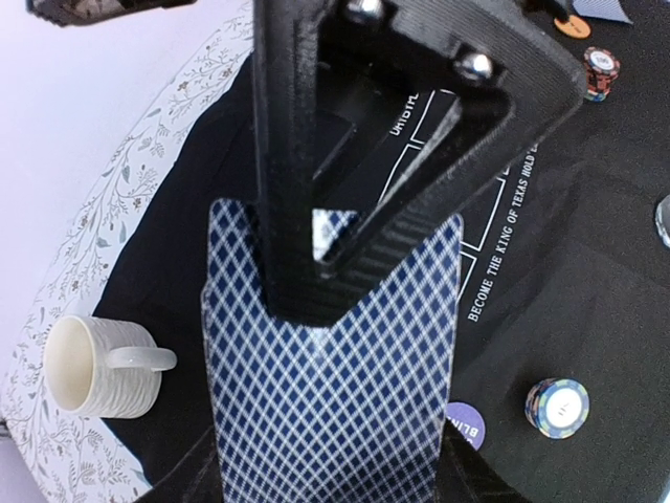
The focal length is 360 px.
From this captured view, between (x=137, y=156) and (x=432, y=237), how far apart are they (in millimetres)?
463

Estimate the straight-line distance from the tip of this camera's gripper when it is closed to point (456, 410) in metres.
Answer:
0.183

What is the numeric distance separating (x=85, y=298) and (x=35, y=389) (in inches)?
6.95

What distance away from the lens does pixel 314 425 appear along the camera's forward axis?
0.075m

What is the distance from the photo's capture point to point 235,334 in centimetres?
7.4

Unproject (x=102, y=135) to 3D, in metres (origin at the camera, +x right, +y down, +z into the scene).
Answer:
(-0.322, -0.155, 0.412)

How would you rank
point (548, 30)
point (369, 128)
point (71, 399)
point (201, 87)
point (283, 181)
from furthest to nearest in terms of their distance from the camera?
point (201, 87) > point (548, 30) > point (71, 399) > point (369, 128) > point (283, 181)

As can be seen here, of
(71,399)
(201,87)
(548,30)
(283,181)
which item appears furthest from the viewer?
(201,87)

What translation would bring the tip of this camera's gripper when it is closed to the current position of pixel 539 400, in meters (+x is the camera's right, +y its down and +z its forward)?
(0.139, 0.051, 0.103)

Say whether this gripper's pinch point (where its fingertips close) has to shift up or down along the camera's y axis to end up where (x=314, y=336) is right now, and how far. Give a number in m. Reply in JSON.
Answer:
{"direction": "up", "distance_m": 0.032}

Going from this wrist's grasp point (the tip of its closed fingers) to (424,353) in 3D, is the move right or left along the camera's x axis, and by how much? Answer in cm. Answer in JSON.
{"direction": "right", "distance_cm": 2.0}

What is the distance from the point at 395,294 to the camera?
0.252ft

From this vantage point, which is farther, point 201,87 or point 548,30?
point 201,87

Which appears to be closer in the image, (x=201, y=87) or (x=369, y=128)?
(x=369, y=128)

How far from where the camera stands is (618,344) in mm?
216

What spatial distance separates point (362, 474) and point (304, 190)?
67 millimetres

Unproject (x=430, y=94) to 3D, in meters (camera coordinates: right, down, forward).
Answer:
(0.100, -0.154, 0.331)

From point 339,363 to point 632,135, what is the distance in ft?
1.251

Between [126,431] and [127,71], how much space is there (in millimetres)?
451

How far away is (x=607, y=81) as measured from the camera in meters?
0.253

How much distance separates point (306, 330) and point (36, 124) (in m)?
0.468

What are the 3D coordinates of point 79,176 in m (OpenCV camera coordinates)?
(-0.354, -0.098, 0.407)

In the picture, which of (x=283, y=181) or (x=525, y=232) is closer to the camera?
(x=283, y=181)

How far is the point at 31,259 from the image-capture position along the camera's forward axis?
0.384 metres

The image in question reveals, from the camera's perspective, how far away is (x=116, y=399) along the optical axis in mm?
253

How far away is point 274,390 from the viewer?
0.244 feet

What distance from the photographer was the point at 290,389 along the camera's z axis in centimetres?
7.5
